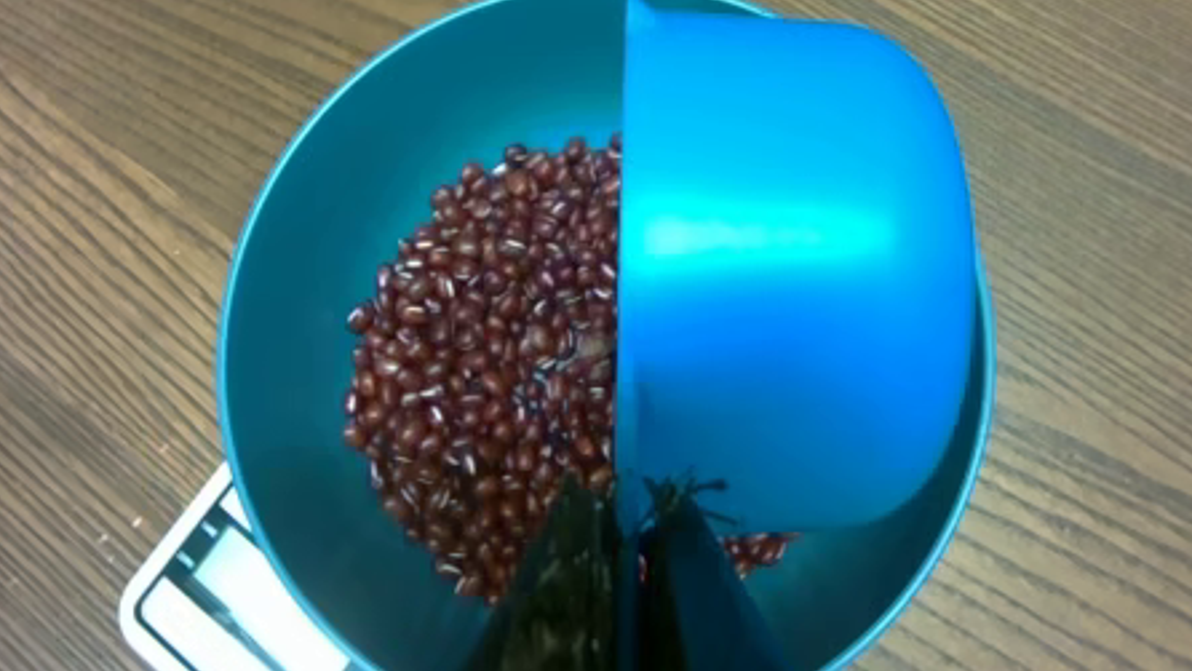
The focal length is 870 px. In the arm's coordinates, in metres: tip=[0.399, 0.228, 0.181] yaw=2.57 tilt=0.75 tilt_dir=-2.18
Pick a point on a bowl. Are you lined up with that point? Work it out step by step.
Bowl: pixel (498, 76)
Where the gripper would land if lowered vertically: (625, 515)
Offset right in the image ≈ -0.036 m
Offset up in the image ≈ 0.110 m
Image right, in the arm's axes = (cos(yaw), sin(yaw)) = (cos(2.57), sin(2.57)) = (-0.841, 0.541)
Image up, in the arm's axes = (-sin(yaw), cos(yaw)) = (-0.541, -0.841)
Move = offset right * image right + offset up * image up = -0.036 * (-0.841, 0.541) + 0.110 * (-0.541, -0.841) = (-0.029, -0.112) m
New position = tip + move = (0.399, 0.228) + (-0.029, -0.112) = (0.370, 0.116) m
Length of the move = sqrt((-0.029)^2 + (-0.112)^2) = 0.116 m
Lined up (within 0.02 m)? 0.116 >= 0.02, so no
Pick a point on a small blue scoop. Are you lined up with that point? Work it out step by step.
Small blue scoop: pixel (795, 204)
Where the gripper would land if lowered vertically: (625, 515)
Offset right in the image ≈ 0.018 m
Offset up in the image ≈ 0.039 m
Image right, in the arm's axes = (cos(yaw), sin(yaw)) = (cos(2.57), sin(2.57)) = (-0.841, 0.541)
Image up, in the arm's axes = (-sin(yaw), cos(yaw)) = (-0.541, -0.841)
Move = offset right * image right + offset up * image up = 0.018 * (-0.841, 0.541) + 0.039 * (-0.541, -0.841) = (-0.036, -0.023) m
New position = tip + move = (0.399, 0.228) + (-0.036, -0.023) = (0.363, 0.205) m
Length of the move = sqrt((-0.036)^2 + (-0.023)^2) = 0.043 m
Lined up (within 0.02 m)? 0.043 >= 0.02, so no
